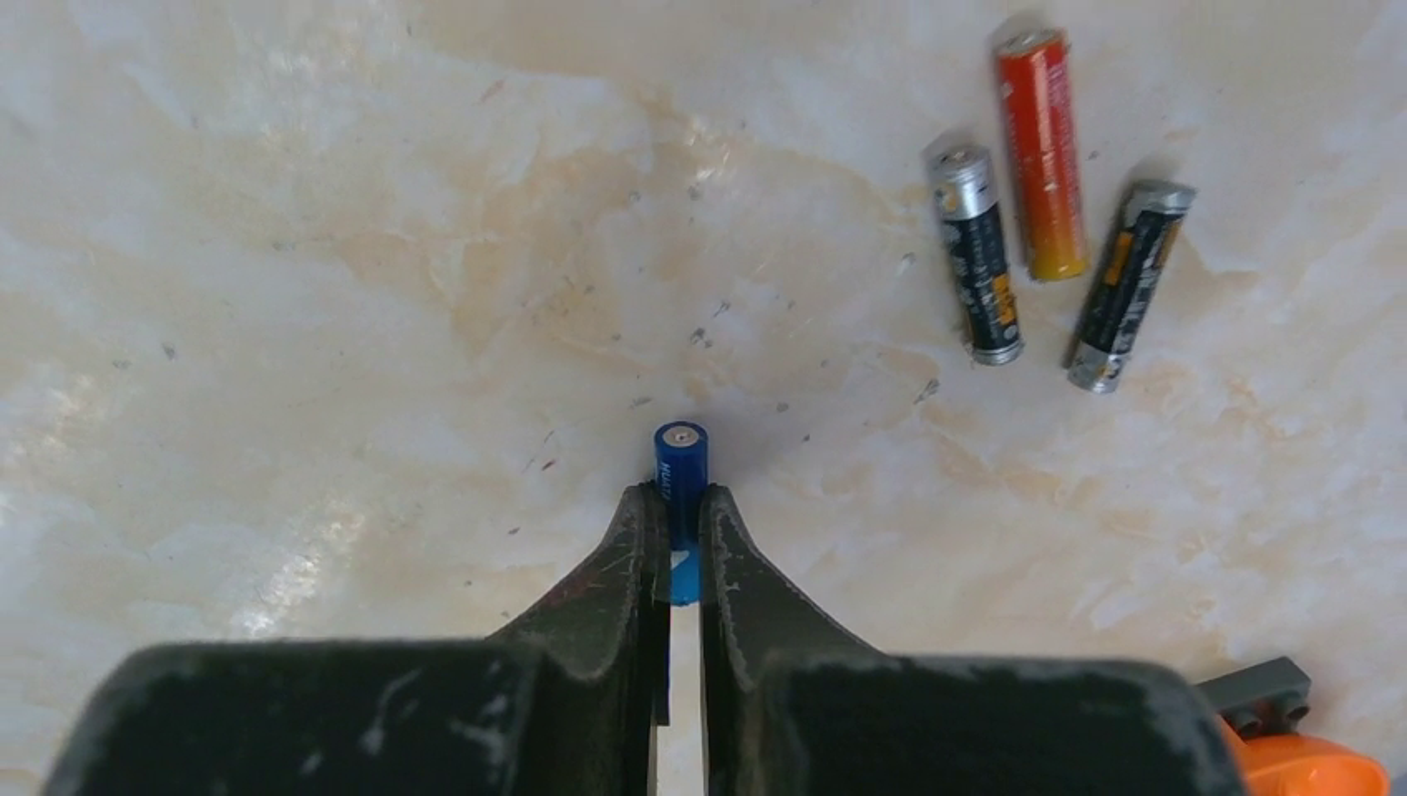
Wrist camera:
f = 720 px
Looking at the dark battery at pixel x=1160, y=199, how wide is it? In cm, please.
1 centimetre
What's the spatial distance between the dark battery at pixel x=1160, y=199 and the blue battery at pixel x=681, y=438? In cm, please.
10 centimetres
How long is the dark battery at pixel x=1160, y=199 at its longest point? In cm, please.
4 centimetres
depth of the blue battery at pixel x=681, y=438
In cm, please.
14 centimetres
